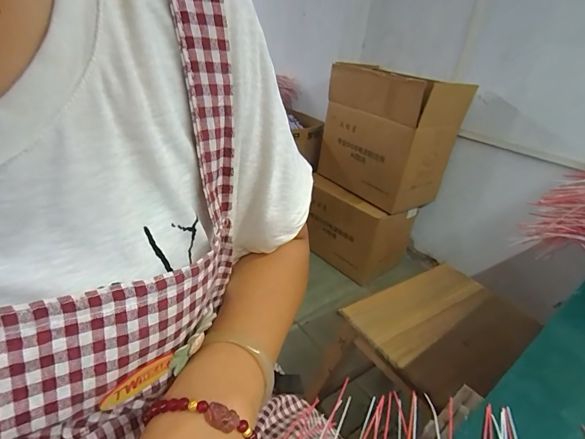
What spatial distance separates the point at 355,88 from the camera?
1.38 m

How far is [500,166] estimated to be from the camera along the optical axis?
1.25 meters

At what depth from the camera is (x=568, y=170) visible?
101.0cm

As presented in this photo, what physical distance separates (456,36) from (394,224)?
2.646ft

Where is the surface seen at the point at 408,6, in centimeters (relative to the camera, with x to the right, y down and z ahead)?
(50.8, -93.5, 148.4)

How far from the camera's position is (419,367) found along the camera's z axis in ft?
1.89

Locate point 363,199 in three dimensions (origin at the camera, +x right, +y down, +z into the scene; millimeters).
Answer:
(291, -84, 1407)

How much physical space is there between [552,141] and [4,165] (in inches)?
52.70

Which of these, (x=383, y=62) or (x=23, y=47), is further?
(x=383, y=62)

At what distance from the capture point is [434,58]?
1.45 m

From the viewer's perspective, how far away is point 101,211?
164 millimetres

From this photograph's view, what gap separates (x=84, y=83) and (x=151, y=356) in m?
0.14

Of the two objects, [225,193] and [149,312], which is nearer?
[149,312]

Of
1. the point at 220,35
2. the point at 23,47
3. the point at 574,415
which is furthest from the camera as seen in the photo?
the point at 574,415

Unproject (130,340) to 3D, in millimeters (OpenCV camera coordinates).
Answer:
(-81, 61, 174)

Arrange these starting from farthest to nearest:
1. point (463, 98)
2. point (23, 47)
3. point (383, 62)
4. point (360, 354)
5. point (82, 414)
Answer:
point (383, 62) → point (463, 98) → point (360, 354) → point (82, 414) → point (23, 47)

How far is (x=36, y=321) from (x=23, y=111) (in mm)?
88

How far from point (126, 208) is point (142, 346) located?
0.07m

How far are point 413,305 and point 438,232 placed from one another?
1.00 m

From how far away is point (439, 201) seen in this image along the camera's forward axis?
157.9cm

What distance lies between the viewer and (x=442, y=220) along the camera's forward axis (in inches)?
62.37

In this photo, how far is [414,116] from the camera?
1.23 metres

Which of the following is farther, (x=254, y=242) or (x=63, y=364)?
(x=254, y=242)
